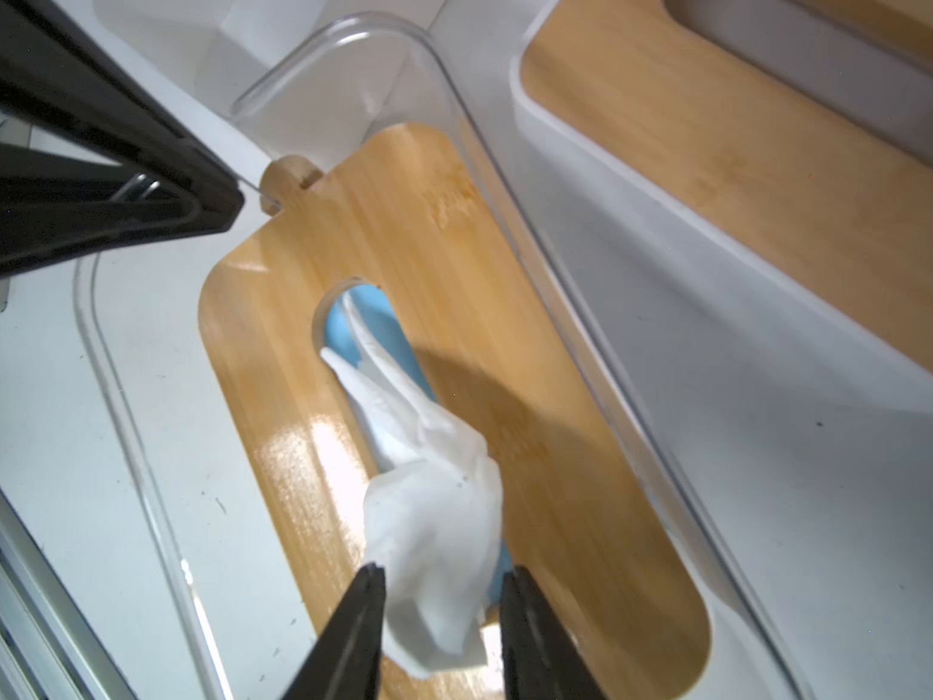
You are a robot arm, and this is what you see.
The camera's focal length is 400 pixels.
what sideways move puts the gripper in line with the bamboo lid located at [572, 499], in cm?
Something like 3.8 cm to the right.
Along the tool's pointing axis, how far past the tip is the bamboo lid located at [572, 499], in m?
0.021 m ahead.
